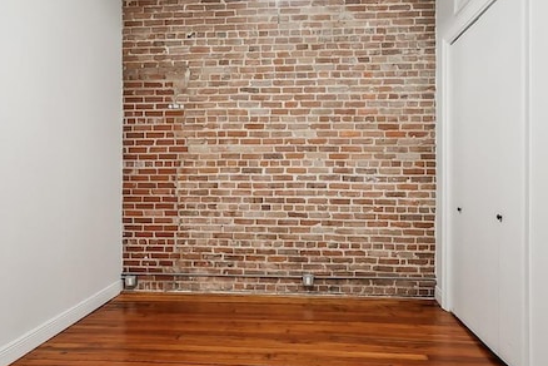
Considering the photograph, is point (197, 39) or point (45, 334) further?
point (197, 39)

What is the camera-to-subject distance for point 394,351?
2.58 metres

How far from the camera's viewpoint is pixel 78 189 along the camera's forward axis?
324cm

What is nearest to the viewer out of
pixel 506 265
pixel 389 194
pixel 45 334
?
pixel 506 265

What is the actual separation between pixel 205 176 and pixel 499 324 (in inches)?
99.1

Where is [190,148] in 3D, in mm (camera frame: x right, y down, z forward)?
(-734, -305, 3856)

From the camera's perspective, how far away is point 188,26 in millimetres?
3857

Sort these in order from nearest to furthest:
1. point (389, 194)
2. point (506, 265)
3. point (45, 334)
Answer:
point (506, 265), point (45, 334), point (389, 194)

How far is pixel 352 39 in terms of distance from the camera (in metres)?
3.66

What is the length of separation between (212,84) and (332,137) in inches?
45.4

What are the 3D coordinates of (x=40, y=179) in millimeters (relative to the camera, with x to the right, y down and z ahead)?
(-1483, -20, 2804)

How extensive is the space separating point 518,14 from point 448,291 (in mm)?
2086

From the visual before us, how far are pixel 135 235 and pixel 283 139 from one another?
1.58 meters

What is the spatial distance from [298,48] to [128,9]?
5.21ft

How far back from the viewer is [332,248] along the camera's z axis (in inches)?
147

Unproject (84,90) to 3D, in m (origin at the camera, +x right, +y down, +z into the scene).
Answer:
(-1.44, -0.70, 3.34)

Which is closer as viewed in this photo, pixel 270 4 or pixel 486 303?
pixel 486 303

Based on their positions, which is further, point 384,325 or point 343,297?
point 343,297

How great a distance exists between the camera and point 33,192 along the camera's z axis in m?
2.73

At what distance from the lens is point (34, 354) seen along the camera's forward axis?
265cm

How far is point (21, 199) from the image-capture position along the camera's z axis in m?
2.62

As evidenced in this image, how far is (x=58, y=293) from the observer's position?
3.00m

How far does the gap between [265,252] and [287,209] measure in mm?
419
